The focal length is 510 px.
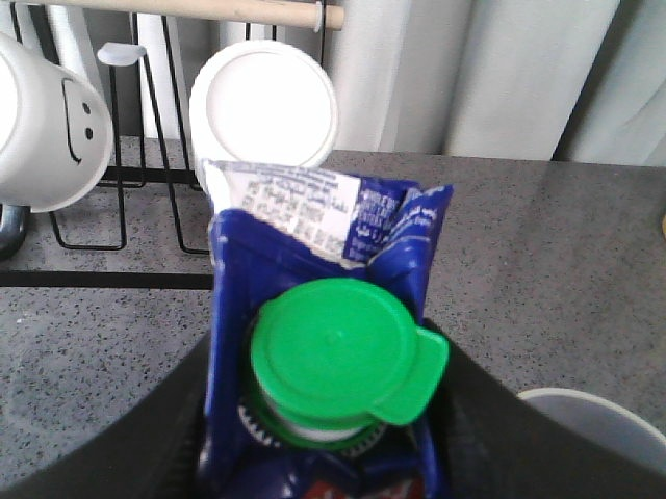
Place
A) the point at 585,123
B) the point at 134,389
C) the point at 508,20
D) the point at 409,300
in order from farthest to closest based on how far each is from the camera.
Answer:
1. the point at 585,123
2. the point at 508,20
3. the point at 134,389
4. the point at 409,300

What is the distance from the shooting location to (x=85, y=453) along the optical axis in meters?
0.07

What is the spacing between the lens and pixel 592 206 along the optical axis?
47.8 centimetres

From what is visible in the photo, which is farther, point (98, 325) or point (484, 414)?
point (98, 325)

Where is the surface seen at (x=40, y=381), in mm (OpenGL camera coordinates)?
(-166, -87, -291)

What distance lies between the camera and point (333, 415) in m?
0.08

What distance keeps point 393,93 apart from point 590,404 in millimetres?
336

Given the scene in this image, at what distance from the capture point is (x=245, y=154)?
0.25 meters

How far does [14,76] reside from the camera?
24.2cm

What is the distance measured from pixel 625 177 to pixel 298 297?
532 mm

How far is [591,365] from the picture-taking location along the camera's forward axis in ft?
1.09

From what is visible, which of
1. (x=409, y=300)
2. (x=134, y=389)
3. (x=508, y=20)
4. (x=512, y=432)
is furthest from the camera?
(x=508, y=20)

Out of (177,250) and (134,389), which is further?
(177,250)

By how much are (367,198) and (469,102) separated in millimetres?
449

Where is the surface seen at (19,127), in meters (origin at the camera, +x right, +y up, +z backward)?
(-0.146, 0.046, -0.238)

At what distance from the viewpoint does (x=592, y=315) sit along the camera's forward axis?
0.37 metres

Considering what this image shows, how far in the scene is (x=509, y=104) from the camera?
1.655ft

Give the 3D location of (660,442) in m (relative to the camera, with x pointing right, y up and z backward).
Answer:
(0.120, -0.080, -0.189)

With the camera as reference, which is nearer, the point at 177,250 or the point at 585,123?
the point at 177,250

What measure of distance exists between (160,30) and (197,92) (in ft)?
0.64

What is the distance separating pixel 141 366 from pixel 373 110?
307 millimetres

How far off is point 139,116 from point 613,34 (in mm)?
433

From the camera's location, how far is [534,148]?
0.53m
